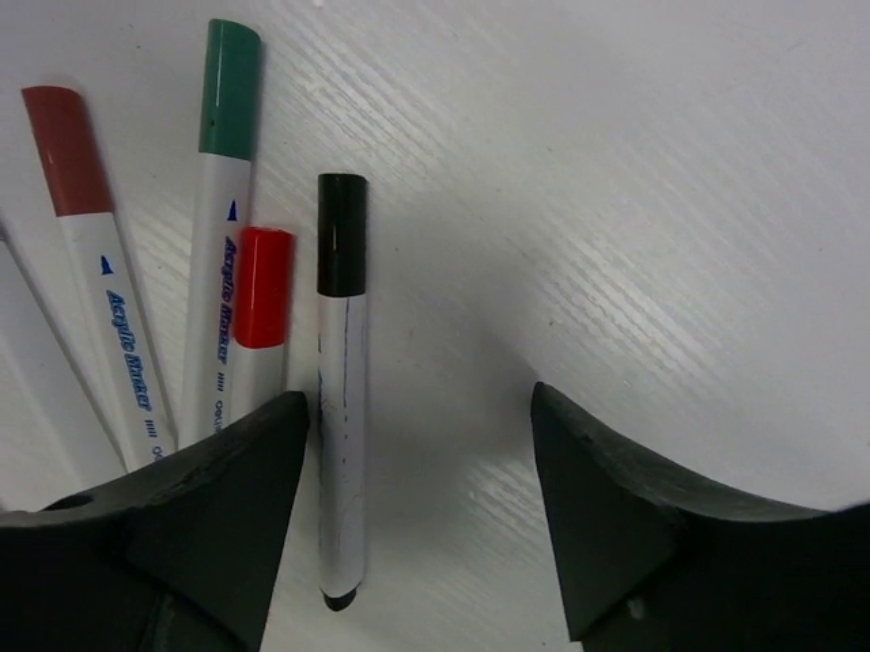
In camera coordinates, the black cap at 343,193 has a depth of 0.13 m.
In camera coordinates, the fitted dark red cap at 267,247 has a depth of 0.13 m.
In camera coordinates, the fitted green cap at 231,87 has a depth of 0.13 m.
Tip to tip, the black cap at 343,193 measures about 0.03 m.
